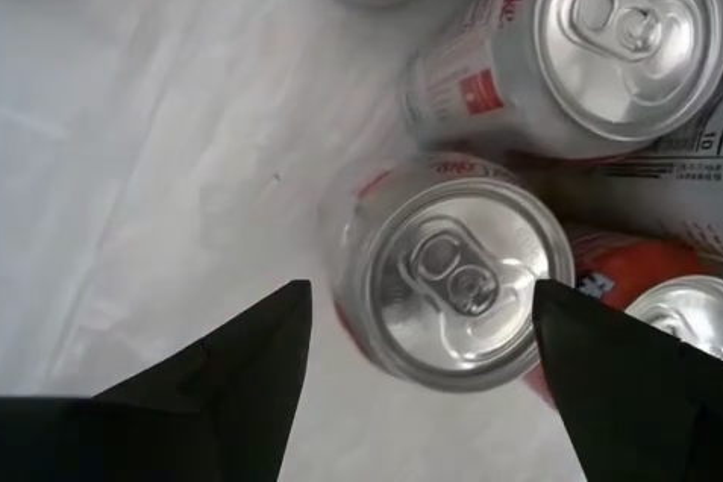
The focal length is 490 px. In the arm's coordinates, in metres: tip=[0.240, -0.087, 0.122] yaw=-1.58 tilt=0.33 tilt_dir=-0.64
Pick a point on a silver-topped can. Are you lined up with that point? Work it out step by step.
Silver-topped can: at (453, 278)
Spot straight below the gripper: (414, 295)
Error right in the picture ~ 0.009 m
Error up in the picture ~ 0.004 m
Picture right, in the arm's axes = (cos(yaw), sin(yaw)) = (cos(-1.58), sin(-1.58)) = (-0.009, -1.000)
Picture up, in the arm's axes = (-sin(yaw), cos(yaw)) = (1.000, -0.009)
Move = error right * picture right + error up * picture up = 0.009 * (-0.009, -1.000) + 0.004 * (1.000, -0.009) = (0.004, -0.009) m
Goal = tip + move = (0.240, -0.087) + (0.004, -0.009) = (0.244, -0.096) m
Length of the move = sqrt(0.004**2 + (-0.009)**2) = 0.010 m
Lined up (within 0.02 m)? 0.010 < 0.02, so yes
